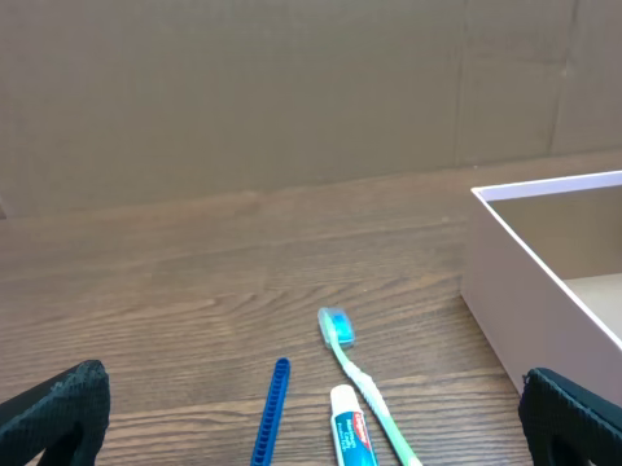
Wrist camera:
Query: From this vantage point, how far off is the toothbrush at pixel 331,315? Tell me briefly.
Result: Approximately 34.3 cm.
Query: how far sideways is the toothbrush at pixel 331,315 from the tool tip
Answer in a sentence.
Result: It's 1.0 cm right.
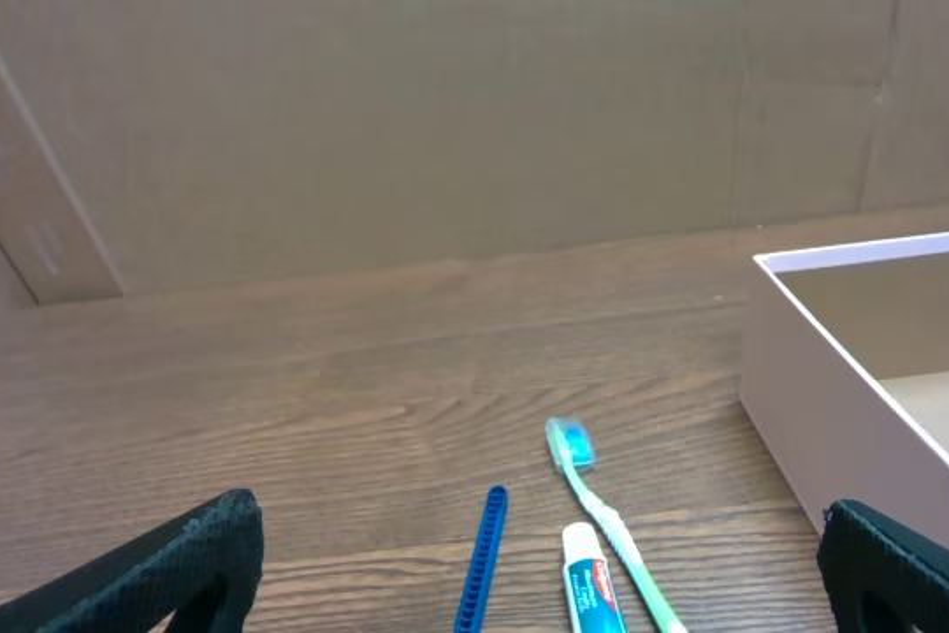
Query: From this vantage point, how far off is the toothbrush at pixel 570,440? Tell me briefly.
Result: Approximately 33.5 cm.
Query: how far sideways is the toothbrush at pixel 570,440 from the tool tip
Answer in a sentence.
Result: It's 1.4 cm right.
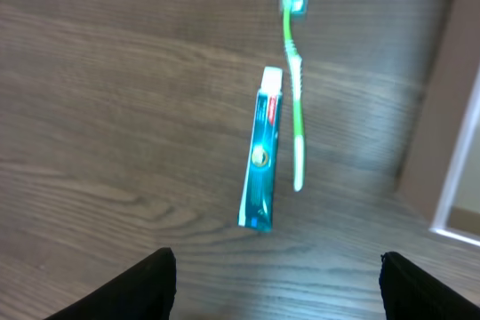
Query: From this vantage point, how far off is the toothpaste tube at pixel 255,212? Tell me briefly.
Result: Approximately 26.4 cm.
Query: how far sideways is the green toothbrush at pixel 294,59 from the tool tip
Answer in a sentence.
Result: It's 1.2 cm right.
